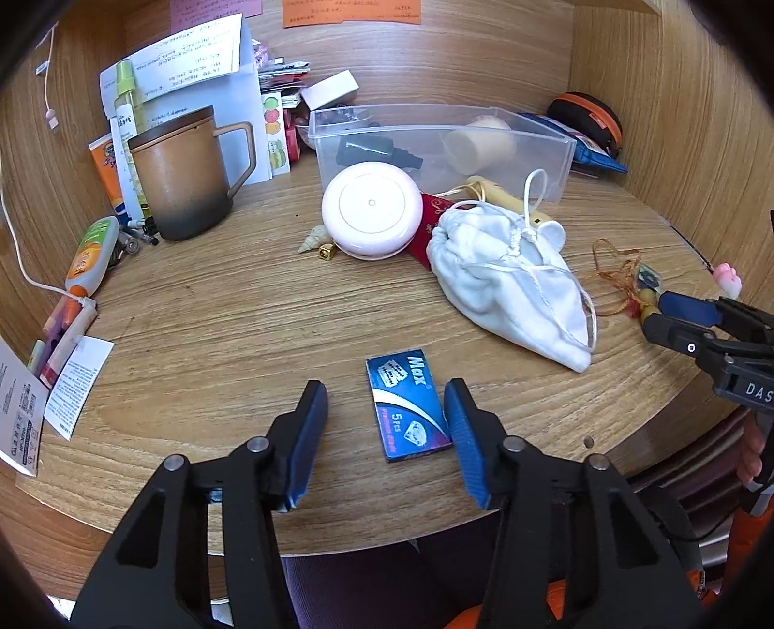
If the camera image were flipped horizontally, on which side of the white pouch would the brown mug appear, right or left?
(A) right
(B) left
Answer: (A) right
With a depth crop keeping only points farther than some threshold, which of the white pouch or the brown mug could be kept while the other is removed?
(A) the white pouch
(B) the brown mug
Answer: (B) the brown mug
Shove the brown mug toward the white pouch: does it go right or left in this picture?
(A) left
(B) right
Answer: (B) right
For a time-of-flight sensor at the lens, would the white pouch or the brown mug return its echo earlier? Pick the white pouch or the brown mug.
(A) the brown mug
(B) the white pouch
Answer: (B) the white pouch
